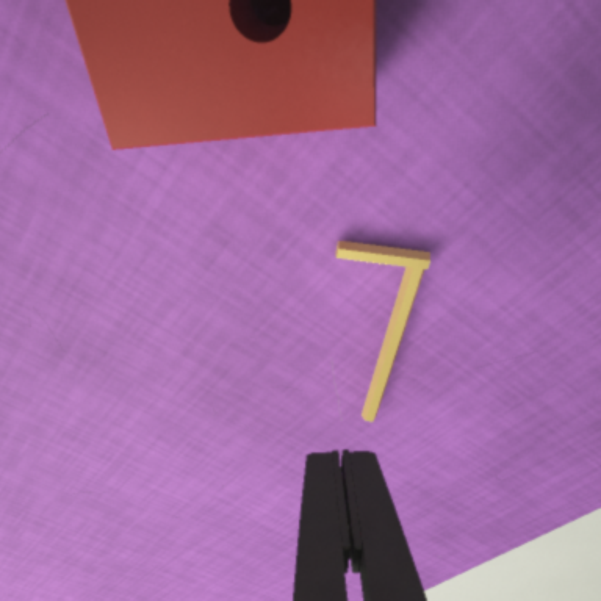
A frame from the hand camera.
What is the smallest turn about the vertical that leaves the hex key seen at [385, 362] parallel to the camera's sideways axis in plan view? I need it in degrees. 82°
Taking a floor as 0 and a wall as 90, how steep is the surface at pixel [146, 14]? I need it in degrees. 0°
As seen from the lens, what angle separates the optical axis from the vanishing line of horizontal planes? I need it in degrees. 55°
